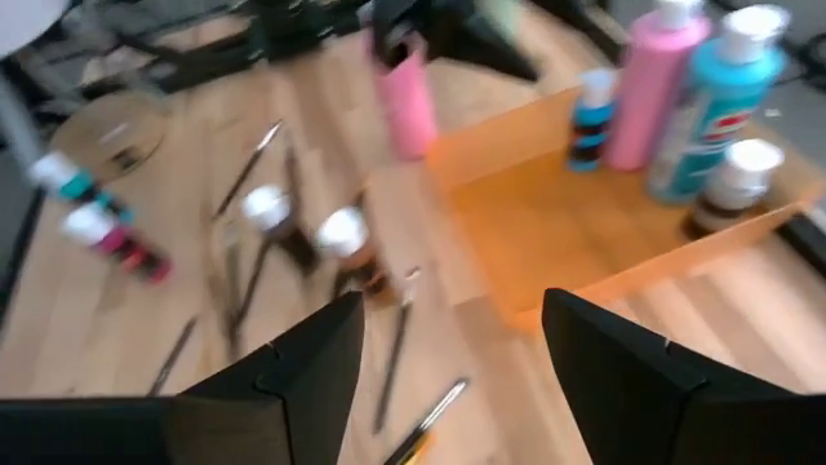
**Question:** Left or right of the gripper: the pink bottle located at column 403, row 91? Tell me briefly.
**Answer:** Left, judging by the image.

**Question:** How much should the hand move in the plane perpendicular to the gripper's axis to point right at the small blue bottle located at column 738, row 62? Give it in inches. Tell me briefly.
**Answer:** 7.6 inches right and 2.5 inches up in the tool frame.

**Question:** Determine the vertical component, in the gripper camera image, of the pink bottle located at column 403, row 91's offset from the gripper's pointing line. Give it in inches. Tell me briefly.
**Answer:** Approximately 1.7 inches up.

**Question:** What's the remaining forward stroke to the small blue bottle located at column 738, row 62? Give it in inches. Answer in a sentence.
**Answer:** It's 7.5 inches.

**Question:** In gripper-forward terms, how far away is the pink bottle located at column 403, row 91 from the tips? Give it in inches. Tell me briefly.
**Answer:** Roughly 12.4 inches.

